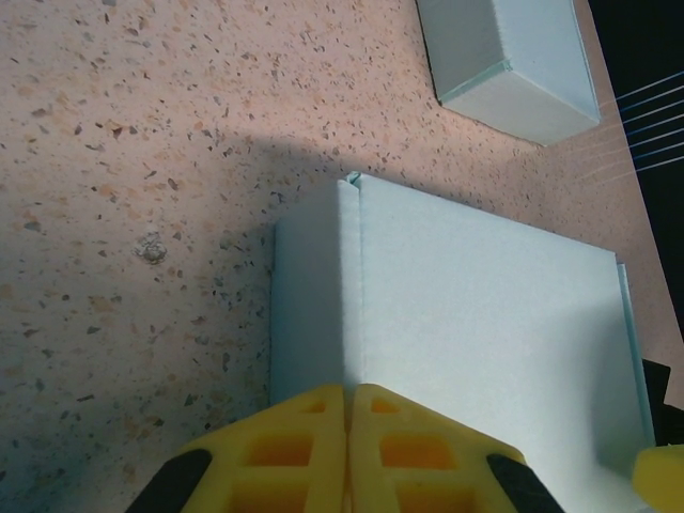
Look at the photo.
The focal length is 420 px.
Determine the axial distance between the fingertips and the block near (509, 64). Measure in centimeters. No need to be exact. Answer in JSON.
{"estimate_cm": 15}
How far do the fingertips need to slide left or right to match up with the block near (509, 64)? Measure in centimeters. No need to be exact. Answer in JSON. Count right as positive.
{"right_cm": 8}
